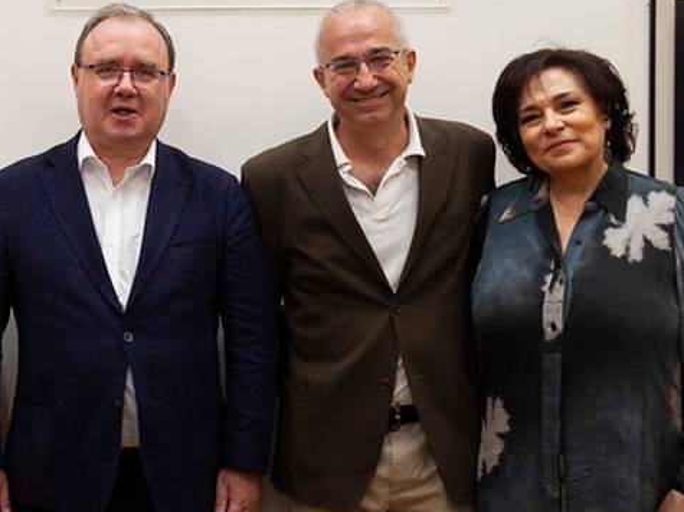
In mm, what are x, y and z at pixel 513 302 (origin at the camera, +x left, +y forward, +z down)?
(-329, 1650, 88)

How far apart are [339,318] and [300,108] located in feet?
2.03

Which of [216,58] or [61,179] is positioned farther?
[216,58]

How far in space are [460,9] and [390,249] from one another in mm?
749

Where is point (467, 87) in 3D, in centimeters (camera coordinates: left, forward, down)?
(-32, 214, -44)

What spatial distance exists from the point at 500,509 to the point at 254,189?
84 centimetres

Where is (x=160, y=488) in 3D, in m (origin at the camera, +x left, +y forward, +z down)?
(0.37, 1.65, 0.47)

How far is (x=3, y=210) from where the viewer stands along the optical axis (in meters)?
1.61

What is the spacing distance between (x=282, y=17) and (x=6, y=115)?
0.76 m

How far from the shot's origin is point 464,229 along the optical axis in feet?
5.92

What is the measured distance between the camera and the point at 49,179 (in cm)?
164

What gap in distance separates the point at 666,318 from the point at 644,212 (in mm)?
206

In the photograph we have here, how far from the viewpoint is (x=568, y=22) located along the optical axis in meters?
2.18

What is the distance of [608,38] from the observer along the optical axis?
2204 millimetres

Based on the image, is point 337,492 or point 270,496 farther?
point 270,496

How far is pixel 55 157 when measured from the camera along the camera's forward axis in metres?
1.66

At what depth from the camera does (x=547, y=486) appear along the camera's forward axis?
5.50ft

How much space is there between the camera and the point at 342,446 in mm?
1760

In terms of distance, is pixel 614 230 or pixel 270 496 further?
pixel 270 496

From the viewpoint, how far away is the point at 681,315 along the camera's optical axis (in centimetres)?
165

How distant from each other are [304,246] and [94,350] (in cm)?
50
